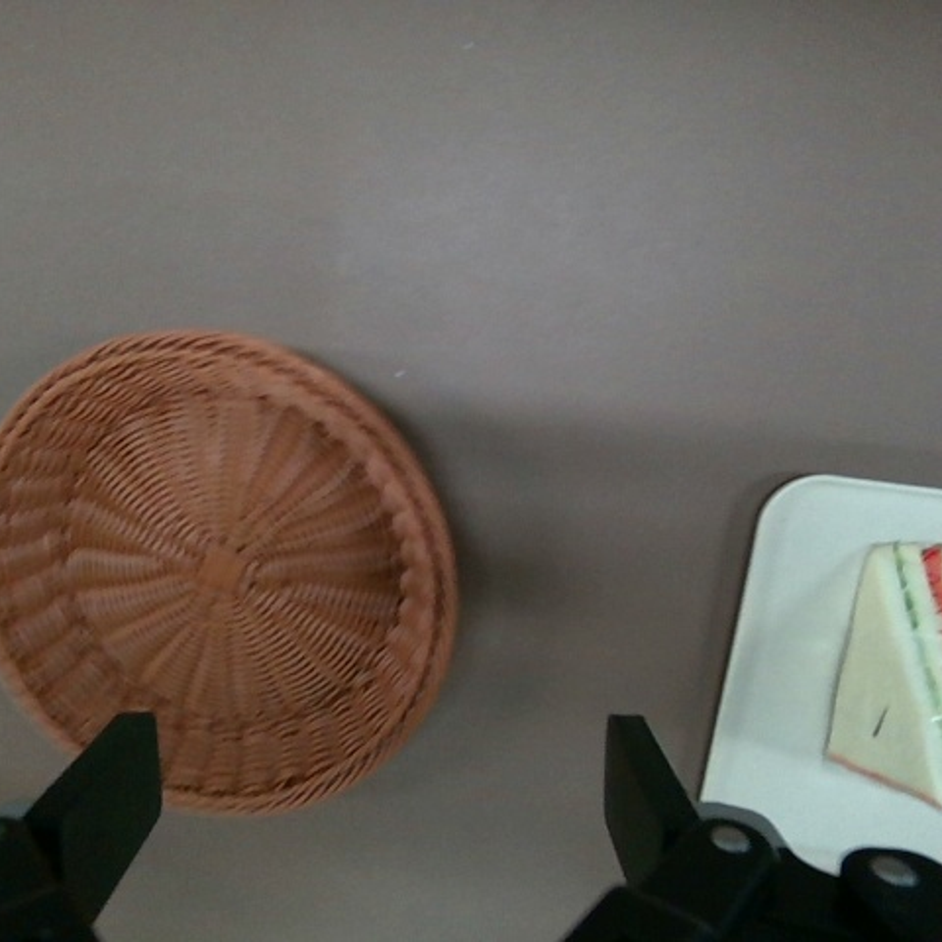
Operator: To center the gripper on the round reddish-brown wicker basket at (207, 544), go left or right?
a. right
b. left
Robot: b. left
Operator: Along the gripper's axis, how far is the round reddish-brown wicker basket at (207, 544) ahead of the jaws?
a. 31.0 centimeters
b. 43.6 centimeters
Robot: a. 31.0 centimeters
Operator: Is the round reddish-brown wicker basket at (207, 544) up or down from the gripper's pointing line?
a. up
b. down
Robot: b. down
